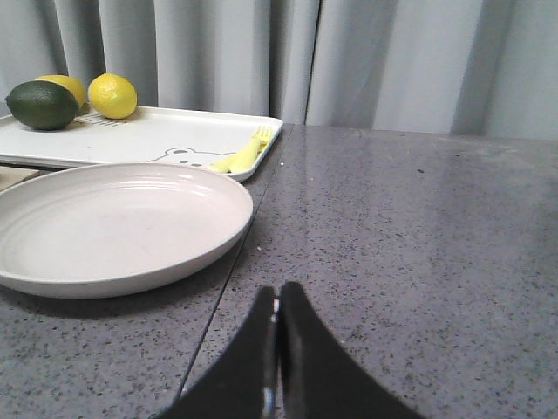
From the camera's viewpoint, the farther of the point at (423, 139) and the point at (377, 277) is the point at (423, 139).
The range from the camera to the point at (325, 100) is 68.1 centimetres.
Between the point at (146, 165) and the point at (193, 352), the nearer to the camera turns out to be the point at (193, 352).
